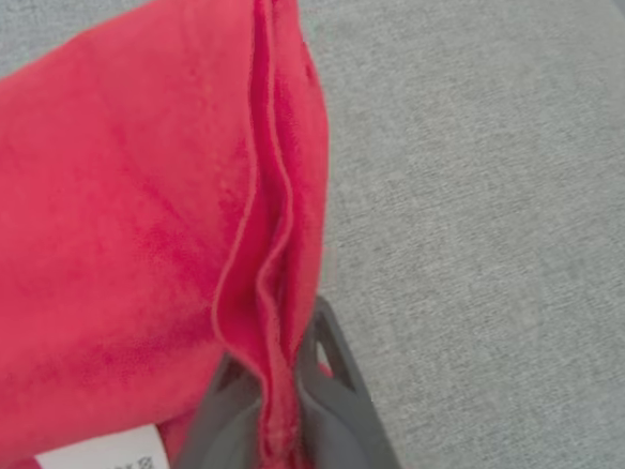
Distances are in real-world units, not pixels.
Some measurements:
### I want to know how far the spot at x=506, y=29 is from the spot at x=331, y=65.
They're about 8.1 centimeters apart.

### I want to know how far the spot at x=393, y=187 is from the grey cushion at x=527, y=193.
They're about 5.1 centimeters apart.

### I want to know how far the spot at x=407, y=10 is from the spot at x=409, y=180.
They're about 8.0 centimeters apart.

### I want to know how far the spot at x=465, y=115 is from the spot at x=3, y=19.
They're about 17.3 centimeters apart.

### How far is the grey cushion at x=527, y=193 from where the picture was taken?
Somewhere near 19.5 centimeters.

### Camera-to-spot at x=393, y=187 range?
I'd estimate 18.7 centimeters.

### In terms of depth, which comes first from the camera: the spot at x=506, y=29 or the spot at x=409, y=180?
Going with the spot at x=409, y=180.

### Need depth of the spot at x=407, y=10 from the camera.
Somewhere near 22.4 centimeters.

